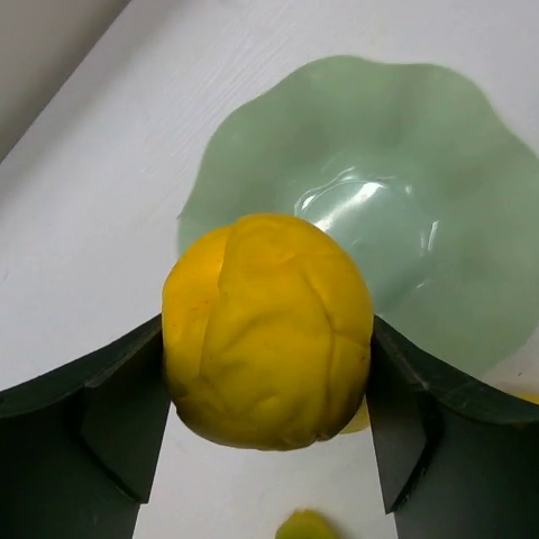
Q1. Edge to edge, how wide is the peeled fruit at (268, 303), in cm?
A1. 5.5

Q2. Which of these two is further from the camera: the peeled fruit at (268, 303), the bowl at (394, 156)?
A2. bowl

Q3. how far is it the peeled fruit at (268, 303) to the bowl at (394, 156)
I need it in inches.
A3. 8.8

